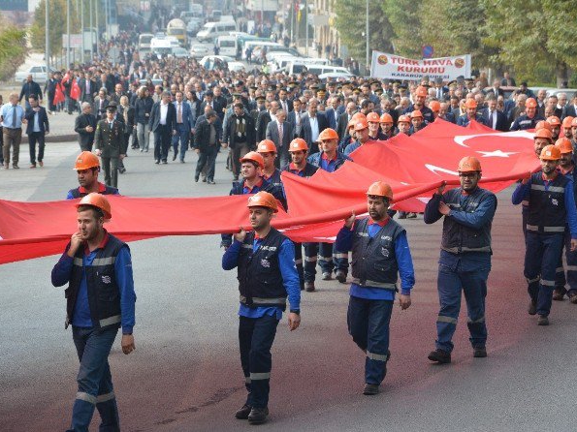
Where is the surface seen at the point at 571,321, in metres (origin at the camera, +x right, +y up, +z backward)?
(3.20, -1.19, -14.22)

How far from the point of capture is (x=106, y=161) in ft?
82.5

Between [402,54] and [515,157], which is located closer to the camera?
[515,157]

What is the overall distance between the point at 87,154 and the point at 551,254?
17.6 ft

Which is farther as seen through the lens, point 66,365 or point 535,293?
point 535,293

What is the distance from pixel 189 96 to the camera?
34349mm

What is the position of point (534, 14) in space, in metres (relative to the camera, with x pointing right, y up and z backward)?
(7.58, 6.22, -38.71)

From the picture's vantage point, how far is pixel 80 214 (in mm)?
9500

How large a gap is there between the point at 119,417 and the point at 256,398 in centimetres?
118

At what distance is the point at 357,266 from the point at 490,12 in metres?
33.0

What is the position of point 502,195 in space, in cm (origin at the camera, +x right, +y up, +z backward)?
(447, 44, -2624)

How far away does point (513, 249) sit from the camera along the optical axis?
19318 millimetres

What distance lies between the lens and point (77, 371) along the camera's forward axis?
11.9 metres

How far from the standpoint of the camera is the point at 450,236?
488 inches

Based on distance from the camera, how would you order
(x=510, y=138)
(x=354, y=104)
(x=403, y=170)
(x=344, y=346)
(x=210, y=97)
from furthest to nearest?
(x=210, y=97), (x=354, y=104), (x=510, y=138), (x=403, y=170), (x=344, y=346)

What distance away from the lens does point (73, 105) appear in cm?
5456

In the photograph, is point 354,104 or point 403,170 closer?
point 403,170

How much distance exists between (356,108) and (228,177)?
455cm

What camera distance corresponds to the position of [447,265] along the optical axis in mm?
12337

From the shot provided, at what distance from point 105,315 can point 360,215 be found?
3.88 m

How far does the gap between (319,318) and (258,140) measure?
12.7 m

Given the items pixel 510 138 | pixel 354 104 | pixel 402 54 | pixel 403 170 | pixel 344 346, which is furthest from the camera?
pixel 402 54

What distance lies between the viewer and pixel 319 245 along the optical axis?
55.5 feet
